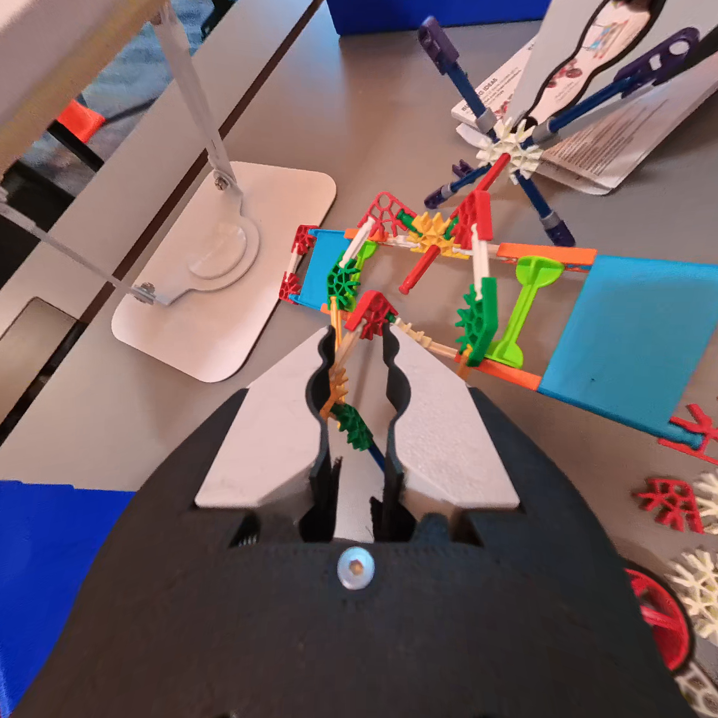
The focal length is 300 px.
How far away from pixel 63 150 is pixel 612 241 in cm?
358.8

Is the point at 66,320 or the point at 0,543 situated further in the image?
the point at 66,320

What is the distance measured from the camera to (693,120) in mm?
223

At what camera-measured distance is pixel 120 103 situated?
93.73 inches

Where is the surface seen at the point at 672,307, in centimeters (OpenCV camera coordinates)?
(11.0, -1.8, 10.5)

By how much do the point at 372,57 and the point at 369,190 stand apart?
0.657ft

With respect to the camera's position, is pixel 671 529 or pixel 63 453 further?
pixel 63 453

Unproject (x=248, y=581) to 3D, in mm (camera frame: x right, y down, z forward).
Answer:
(-18, 35, 48)

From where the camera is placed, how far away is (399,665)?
4.0 cm

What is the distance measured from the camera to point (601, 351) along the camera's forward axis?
11.6 cm

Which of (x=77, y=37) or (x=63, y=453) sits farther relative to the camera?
(x=63, y=453)

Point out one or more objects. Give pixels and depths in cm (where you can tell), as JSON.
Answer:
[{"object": "orange connector", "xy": [335, 392]}, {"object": "red wheel", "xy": [660, 621], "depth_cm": 13.2}, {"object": "blue bin", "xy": [388, 15], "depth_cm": 33.7}, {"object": "printed booklet", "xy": [606, 128], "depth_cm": 21.7}, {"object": "colourful rod-and-connector model plane", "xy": [478, 326], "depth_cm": 12.4}]

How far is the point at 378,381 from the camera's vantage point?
0.215 m

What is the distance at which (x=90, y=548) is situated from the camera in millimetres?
165

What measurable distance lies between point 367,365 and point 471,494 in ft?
0.526

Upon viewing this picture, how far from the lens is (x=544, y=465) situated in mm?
70

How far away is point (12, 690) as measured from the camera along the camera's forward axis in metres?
0.106

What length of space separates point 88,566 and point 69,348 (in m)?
0.249
